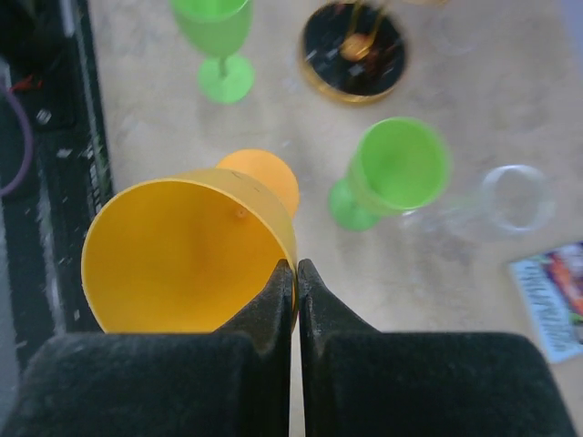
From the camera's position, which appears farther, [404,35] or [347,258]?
[404,35]

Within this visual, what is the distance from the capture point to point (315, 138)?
48.7 centimetres

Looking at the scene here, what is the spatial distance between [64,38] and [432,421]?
23.80 inches

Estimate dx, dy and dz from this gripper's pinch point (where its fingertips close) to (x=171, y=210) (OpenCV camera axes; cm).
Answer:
(-5.9, -2.2, 2.2)

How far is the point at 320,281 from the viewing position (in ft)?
0.37

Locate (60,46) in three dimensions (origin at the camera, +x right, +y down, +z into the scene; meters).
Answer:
(-0.308, -0.230, 0.459)

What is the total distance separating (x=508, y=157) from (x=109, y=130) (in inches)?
21.76

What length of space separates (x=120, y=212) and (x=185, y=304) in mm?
59

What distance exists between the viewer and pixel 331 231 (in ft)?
1.54

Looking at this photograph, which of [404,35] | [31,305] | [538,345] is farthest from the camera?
[404,35]

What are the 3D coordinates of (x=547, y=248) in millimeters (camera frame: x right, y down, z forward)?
(349, 36, 494)

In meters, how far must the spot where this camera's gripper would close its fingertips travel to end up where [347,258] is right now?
0.32

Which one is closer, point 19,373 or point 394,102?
point 19,373

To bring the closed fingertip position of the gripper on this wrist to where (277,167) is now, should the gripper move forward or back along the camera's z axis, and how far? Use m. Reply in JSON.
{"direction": "forward", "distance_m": 0.128}

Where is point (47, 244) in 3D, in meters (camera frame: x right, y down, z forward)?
(-0.301, 0.025, 0.426)

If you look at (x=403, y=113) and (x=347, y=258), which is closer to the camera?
(x=347, y=258)

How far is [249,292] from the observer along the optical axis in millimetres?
189

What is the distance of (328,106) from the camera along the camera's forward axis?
496 millimetres

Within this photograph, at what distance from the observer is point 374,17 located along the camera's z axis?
0.50m

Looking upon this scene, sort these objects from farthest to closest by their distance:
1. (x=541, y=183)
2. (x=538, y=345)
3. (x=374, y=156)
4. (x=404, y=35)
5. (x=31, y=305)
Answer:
(x=404, y=35)
(x=538, y=345)
(x=31, y=305)
(x=374, y=156)
(x=541, y=183)

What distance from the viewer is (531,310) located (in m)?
0.46

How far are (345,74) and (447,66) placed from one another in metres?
0.17

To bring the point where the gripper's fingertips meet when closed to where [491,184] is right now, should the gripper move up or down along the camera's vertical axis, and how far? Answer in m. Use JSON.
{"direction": "up", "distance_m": 0.050}

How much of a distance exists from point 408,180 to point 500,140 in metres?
0.25

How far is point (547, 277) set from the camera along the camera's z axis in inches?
18.38

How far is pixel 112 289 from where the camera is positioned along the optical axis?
148mm

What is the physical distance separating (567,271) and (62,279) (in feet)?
2.11
